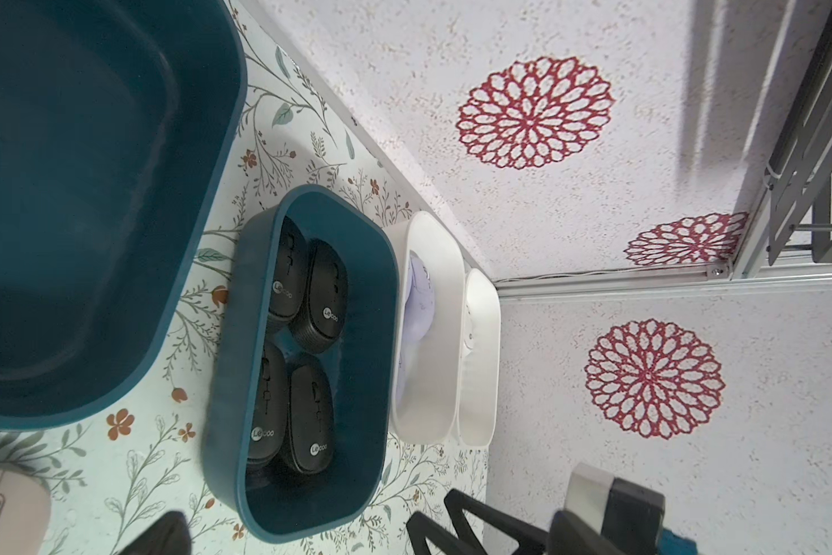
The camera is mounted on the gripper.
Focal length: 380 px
In an unaltered print of this photo, which half, left or right, should you tell a friend to check for the small teal bin located at (285,509)? Answer: left
If the gripper must move toward the black mouse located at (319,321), should it shift right or left in this view? Answer: left
If a tag for the gripper must sit beside it facing away from the black mouse, should it go on the gripper's right or left side? Answer: right
